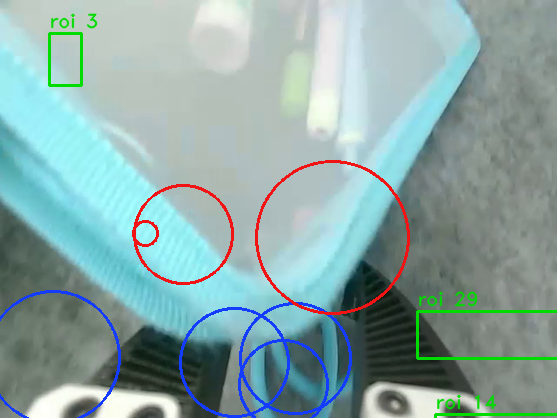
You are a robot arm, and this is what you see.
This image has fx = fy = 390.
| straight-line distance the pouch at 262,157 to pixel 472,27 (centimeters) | 13.7 |
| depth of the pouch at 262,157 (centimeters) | 17.6 |
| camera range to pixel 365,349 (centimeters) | 9.1 |
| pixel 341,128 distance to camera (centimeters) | 18.2 |
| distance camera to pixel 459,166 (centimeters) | 19.8 |
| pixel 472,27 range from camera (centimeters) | 21.1 |
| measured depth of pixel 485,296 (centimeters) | 18.5 |
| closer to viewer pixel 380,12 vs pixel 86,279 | pixel 86,279 |
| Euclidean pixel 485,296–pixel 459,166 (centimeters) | 6.3 |
